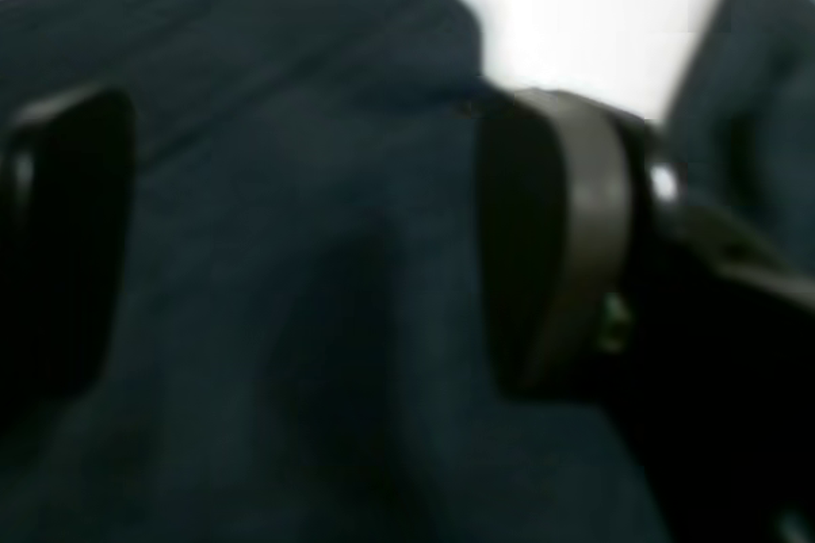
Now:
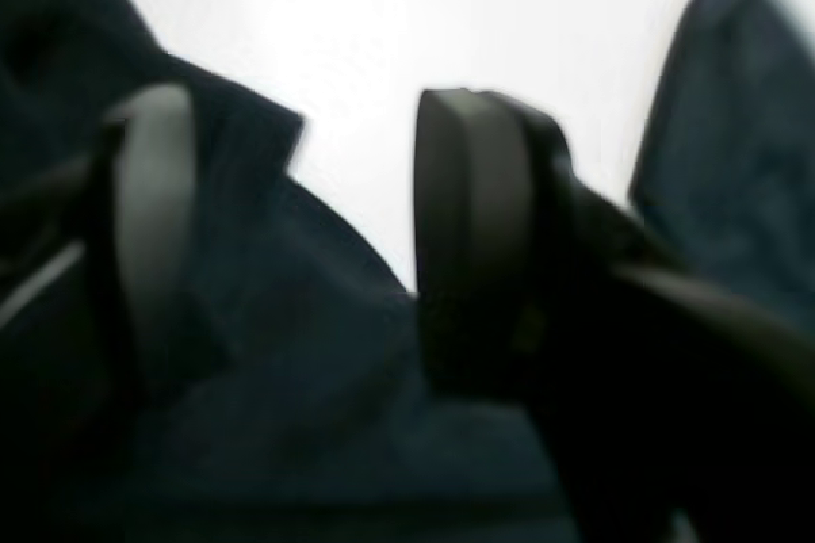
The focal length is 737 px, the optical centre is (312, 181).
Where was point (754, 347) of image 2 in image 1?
on the gripper
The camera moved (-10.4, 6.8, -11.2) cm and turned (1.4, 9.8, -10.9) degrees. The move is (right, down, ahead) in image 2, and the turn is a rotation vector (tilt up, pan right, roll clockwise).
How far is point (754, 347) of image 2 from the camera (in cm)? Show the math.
Same point in image 1: it moves with the camera, so can't triangulate
Depth ≈ 6.2 cm
